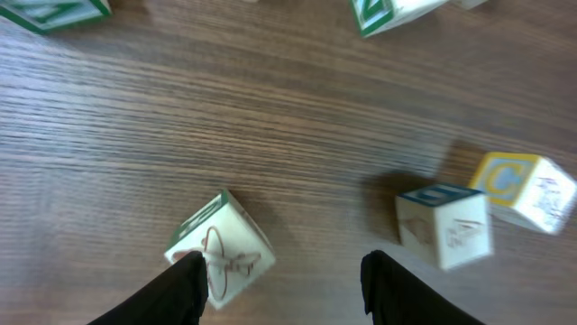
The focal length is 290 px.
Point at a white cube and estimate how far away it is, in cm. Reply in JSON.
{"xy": [444, 217], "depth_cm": 12.9}
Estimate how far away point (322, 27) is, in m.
0.139
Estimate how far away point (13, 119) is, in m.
0.116
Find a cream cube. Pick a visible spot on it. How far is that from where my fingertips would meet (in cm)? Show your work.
Where the fingertips would meet: at (286, 267), depth ≈ 9.5 cm
Cream cube: at (529, 189), depth ≈ 13.8 cm
Ahead = object depth - fingertip depth = 13.8 - 9.5 = 4.3 cm
Right of the fingertips ≈ 11.6 cm
Down from the fingertips ≈ -2.1 cm
Distance = √(ahead² + right² + down²) = √(4.3² + 11.6² + (-2.1)²) = 12.5 cm
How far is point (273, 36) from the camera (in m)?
0.135
